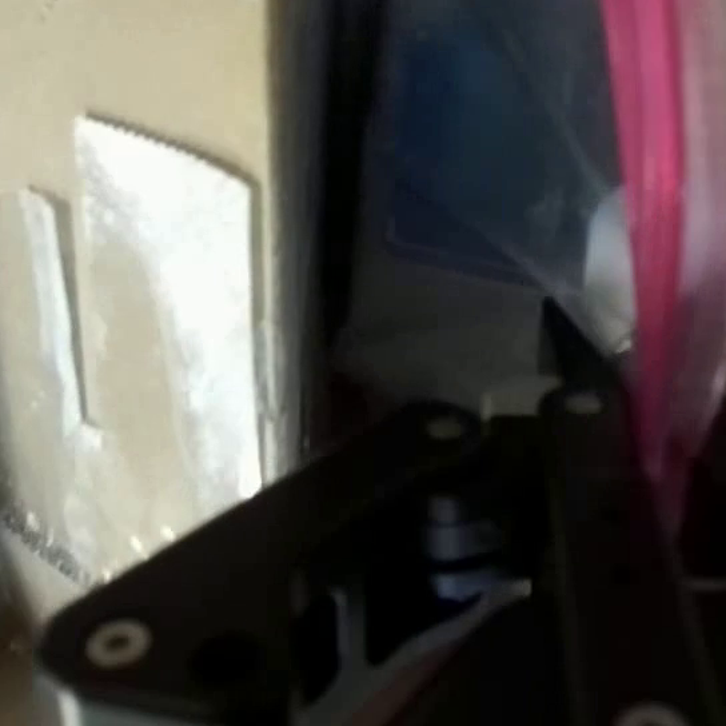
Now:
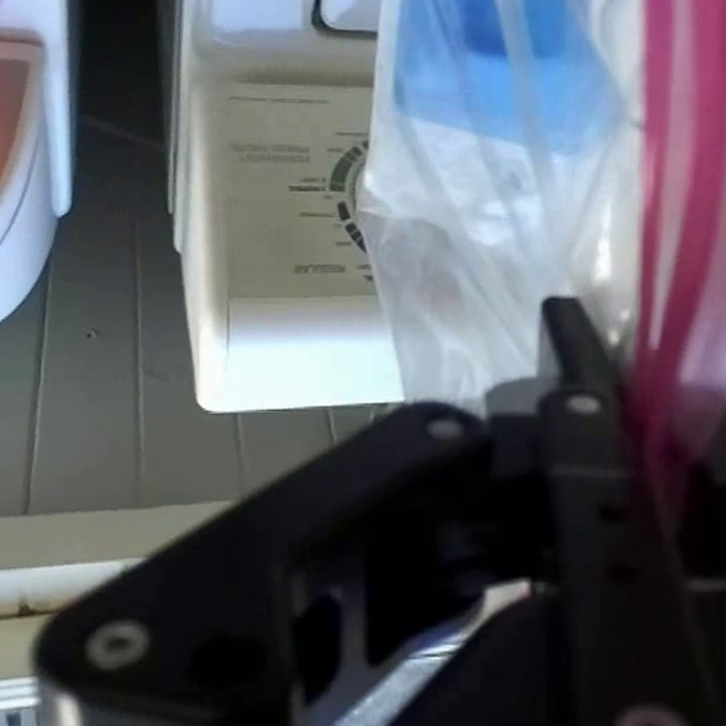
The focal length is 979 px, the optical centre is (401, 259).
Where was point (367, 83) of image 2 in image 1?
out of view
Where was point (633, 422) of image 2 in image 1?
on the gripper
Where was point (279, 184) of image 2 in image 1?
out of view
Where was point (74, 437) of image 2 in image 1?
out of view
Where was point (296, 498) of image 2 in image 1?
on the gripper
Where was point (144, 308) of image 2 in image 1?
out of view
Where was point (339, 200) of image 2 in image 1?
out of view
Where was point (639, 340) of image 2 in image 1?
on the gripper
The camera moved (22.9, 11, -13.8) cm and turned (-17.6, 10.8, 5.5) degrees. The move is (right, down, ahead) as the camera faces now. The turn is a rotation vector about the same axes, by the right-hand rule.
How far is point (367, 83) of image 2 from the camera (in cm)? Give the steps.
Match in image 1: out of view, so can't triangulate
Depth ≈ 66.1 cm
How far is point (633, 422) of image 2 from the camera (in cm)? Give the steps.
Match in image 1: it moves with the camera, so can't triangulate
Depth ≈ 13.6 cm
